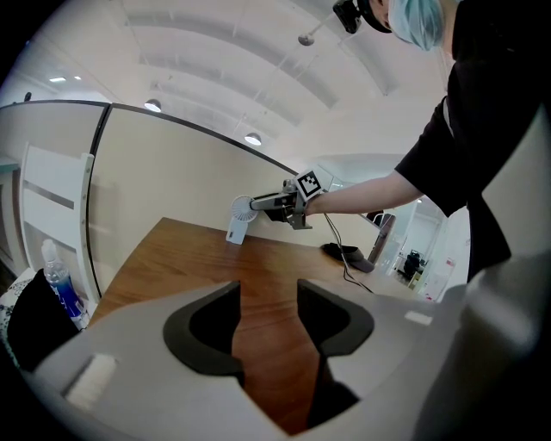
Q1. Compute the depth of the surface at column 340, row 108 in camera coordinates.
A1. 2.370 m.

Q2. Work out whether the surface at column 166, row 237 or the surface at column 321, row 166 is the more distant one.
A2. The surface at column 321, row 166.

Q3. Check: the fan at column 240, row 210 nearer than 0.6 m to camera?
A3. Yep.

